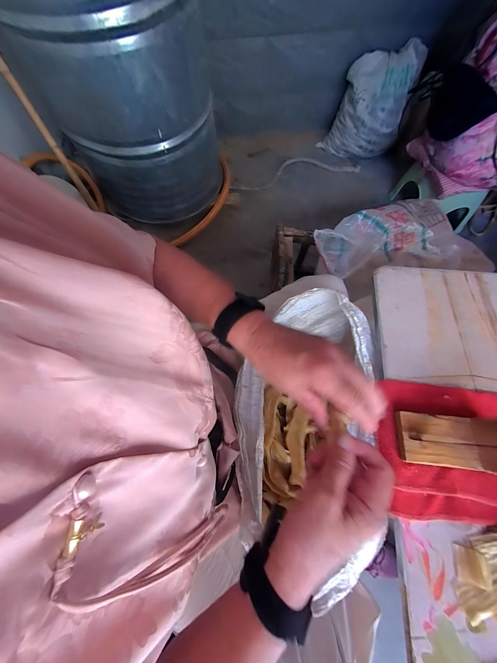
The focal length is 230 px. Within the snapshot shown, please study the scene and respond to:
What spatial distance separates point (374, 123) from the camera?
3.493 ft

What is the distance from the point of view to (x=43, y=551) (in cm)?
12.4

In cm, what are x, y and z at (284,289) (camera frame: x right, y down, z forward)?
(7.1, -8.4, 46.7)

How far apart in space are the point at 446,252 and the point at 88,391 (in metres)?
0.734

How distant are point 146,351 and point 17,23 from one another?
865 millimetres

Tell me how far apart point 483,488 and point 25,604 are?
1.424 feet

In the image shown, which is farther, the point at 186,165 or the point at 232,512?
the point at 186,165

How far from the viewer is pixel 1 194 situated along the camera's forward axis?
0.450 ft

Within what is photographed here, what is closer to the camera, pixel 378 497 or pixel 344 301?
pixel 378 497

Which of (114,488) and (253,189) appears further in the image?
(253,189)

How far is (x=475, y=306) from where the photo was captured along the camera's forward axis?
0.383m

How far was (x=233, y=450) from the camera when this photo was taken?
29.4cm

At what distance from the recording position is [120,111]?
0.663m

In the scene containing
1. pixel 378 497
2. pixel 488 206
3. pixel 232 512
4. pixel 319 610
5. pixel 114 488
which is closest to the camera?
pixel 114 488

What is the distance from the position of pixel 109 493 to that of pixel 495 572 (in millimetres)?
403

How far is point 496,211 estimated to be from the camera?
102.0 centimetres

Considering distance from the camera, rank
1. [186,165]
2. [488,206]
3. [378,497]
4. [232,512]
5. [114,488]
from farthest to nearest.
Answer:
1. [488,206]
2. [186,165]
3. [232,512]
4. [378,497]
5. [114,488]

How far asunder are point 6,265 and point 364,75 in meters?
1.566

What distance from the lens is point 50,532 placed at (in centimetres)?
12.8

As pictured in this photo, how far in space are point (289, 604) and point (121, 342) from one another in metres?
0.235

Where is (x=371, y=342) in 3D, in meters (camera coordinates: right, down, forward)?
(0.206, 0.018, 0.393)

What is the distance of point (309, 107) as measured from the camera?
128.6cm

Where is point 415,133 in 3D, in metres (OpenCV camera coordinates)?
(0.709, -0.839, 0.993)
